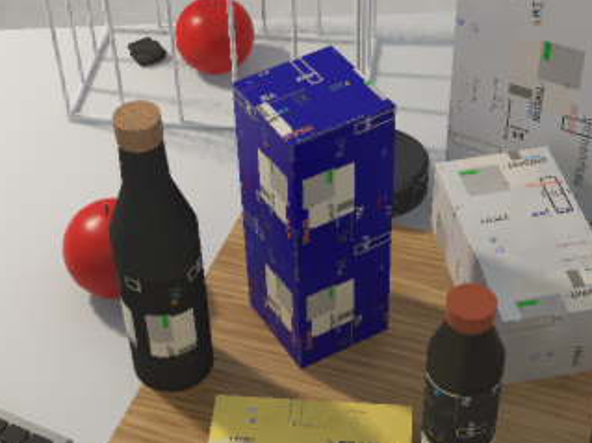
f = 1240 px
Relative to the camera, is the point at (494, 171) nearer than the point at (490, 297)?
no
Tell me the distance from the viewpoint to the point at (212, 173). (Unit: m) Roughly is fine. Digits only.
1.07
Between the box at (316, 201) and the point at (477, 4), how far is it? (Unit: m) Roughly is fine. Digits only.
0.23
